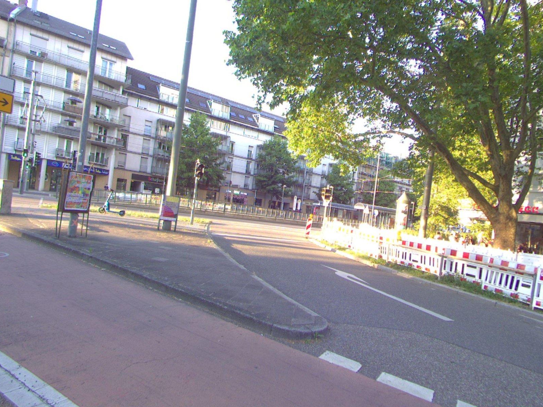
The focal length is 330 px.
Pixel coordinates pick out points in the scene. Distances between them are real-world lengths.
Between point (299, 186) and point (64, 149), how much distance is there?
135 feet

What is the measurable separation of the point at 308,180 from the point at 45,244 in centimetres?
6306

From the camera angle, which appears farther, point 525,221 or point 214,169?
point 214,169

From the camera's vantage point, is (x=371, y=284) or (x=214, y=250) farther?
(x=214, y=250)

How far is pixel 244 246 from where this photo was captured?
40.4 feet

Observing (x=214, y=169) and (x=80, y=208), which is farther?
(x=214, y=169)

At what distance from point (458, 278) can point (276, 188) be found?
159 feet

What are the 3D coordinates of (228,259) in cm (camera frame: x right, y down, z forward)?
(-108, 135, 844)

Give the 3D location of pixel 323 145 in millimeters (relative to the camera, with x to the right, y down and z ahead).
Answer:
(3188, -3405, 20378)

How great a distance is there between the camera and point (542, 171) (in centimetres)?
2351

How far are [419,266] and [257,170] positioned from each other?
52.6 meters

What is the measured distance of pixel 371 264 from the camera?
40.1 feet

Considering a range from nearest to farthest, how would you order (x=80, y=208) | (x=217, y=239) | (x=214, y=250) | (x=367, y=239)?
(x=80, y=208) → (x=214, y=250) → (x=217, y=239) → (x=367, y=239)

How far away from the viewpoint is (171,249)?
8614 mm

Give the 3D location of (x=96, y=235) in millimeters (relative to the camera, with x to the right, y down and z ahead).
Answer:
(-4630, 828, 9112)

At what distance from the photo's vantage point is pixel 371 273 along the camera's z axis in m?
10.2

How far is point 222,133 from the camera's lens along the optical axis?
196 feet

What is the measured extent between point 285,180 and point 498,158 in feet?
145

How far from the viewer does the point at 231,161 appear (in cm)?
6137

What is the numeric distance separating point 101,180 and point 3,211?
42684mm

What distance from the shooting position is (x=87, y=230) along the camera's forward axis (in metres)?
9.52

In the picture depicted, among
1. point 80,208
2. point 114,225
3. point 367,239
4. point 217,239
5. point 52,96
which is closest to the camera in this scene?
point 80,208

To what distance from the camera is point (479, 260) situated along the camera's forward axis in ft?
30.2
